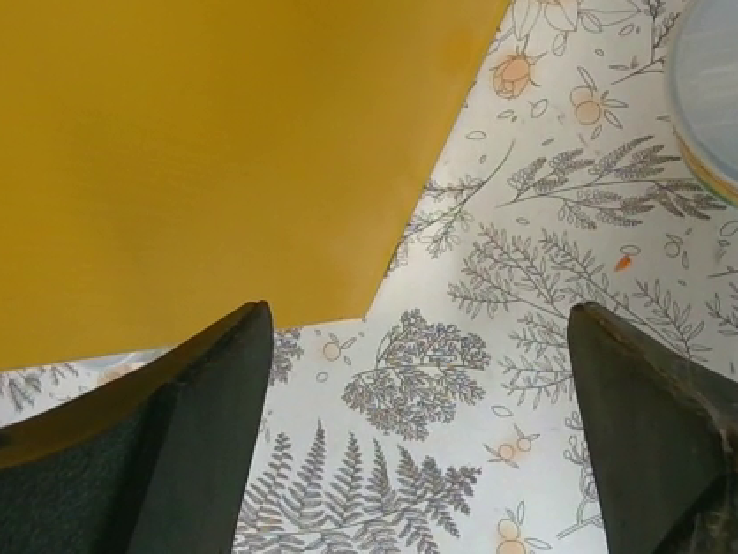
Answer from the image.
Depth to the spot at pixel (x=323, y=186), please.
A) 24.4 cm
B) 13.2 cm
C) 7.1 cm
D) 3.8 cm
A
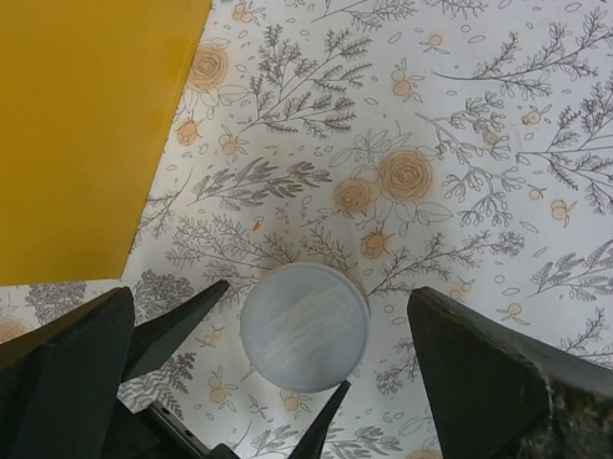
Depth to the spot at pixel (x=326, y=208), please.
A) 119.0 cm
B) 37.2 cm
C) 66.5 cm
B
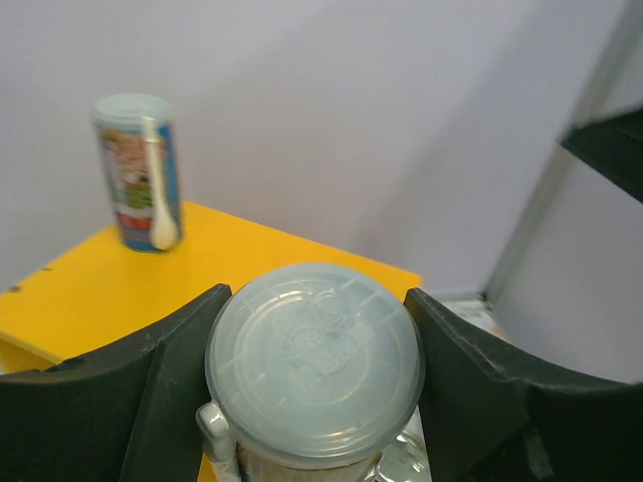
Depth to the spot at pixel (x=377, y=355), please.
A) 11.3 cm
B) 49.9 cm
C) 23.8 cm
D) 104.7 cm
A
